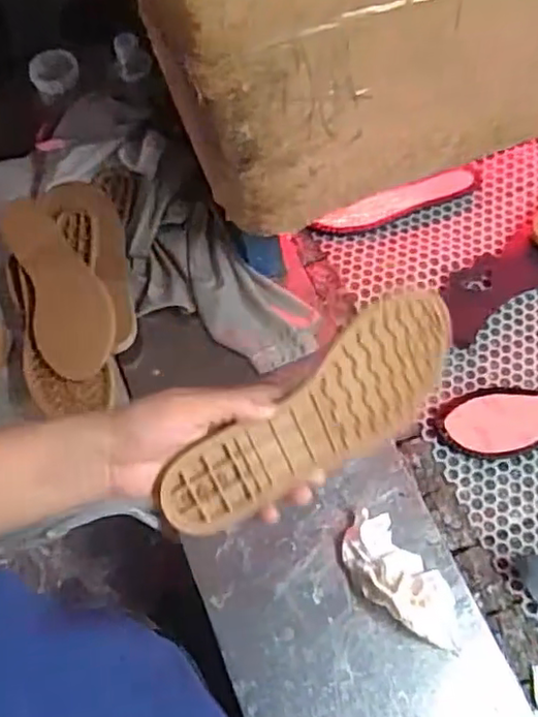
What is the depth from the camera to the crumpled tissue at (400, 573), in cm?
61.4
